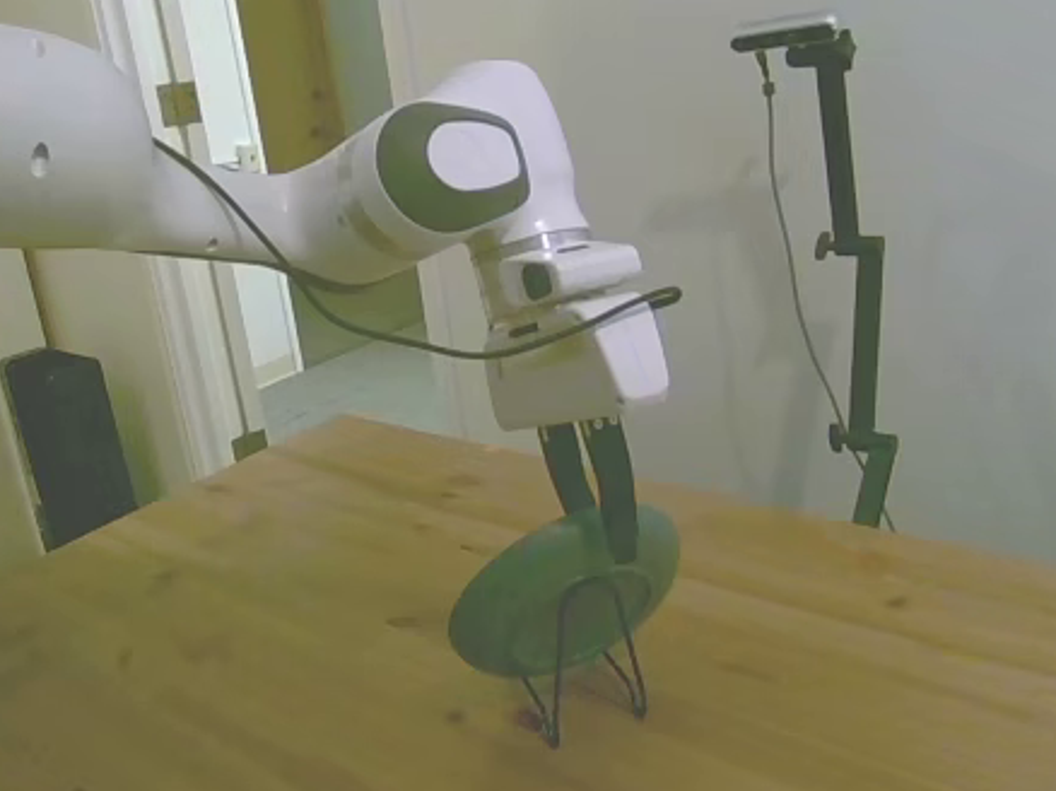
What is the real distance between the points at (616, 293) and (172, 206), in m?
0.276
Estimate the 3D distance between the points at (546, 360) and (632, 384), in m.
0.098
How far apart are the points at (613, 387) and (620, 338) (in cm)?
2.9
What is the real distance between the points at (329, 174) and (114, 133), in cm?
17.9
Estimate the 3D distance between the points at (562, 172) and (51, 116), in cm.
33.0
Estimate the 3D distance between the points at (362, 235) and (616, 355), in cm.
17.8
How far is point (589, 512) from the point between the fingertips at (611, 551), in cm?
3.6
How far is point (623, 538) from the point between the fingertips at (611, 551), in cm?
3.7
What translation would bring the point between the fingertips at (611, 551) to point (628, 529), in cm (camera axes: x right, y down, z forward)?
0.7, -2.2, -3.2
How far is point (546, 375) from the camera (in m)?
0.651
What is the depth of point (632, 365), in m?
0.570
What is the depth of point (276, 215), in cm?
63.9
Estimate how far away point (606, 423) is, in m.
0.611
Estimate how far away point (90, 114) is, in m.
0.448
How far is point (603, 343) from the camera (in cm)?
56.8
